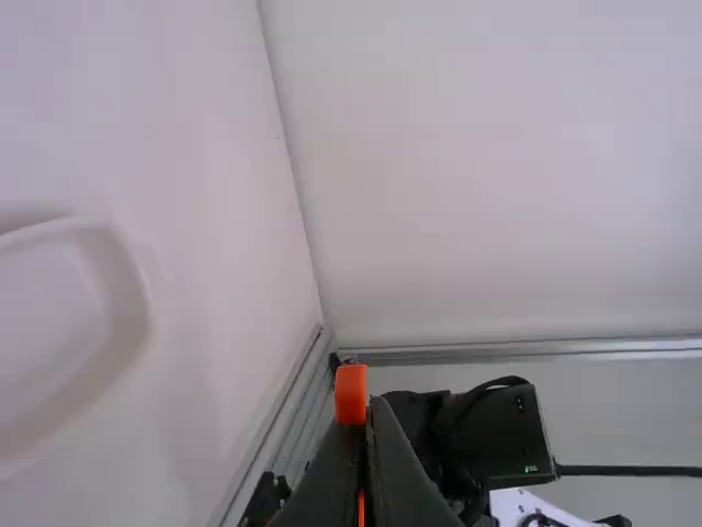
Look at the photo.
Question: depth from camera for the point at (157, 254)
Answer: 47.0 centimetres

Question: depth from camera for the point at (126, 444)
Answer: 40.8 centimetres

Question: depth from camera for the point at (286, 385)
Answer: 76.3 centimetres

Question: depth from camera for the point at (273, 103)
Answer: 82.4 centimetres

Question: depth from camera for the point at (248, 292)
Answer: 66.7 centimetres

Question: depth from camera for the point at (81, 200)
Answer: 38.0 centimetres

